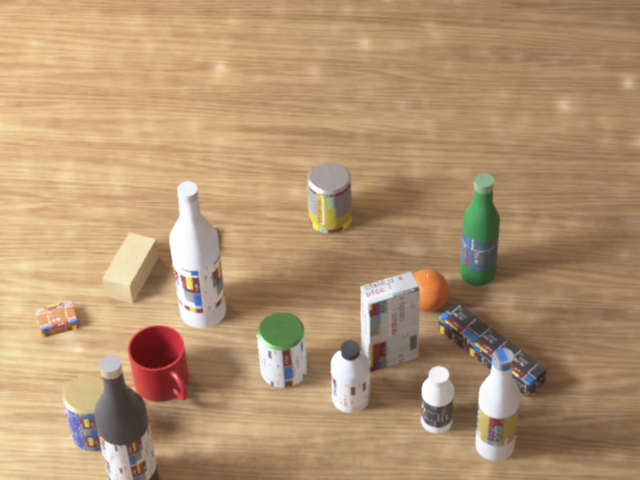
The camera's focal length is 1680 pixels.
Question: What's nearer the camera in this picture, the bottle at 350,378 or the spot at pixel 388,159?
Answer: bottle at 350,378

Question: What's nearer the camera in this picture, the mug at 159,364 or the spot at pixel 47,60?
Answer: mug at 159,364

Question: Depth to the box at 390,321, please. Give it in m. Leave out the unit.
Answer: 2.62

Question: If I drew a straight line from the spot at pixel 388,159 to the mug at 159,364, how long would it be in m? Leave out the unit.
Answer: 0.59

